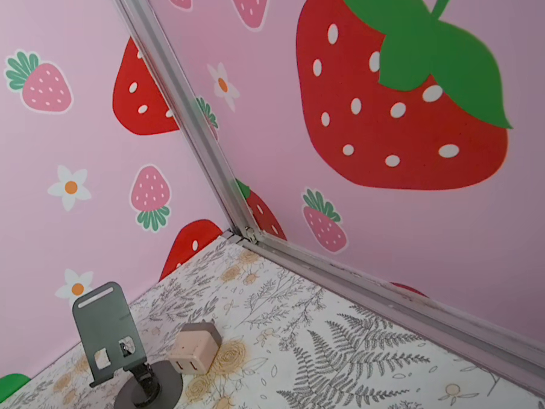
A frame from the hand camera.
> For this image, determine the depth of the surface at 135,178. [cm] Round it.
~60cm
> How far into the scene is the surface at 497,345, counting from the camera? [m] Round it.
~0.39m
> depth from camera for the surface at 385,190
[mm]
~398mm
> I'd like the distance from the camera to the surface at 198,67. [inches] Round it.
~21in
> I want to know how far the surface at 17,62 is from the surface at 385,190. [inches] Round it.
~19in
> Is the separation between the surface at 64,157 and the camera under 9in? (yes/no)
no
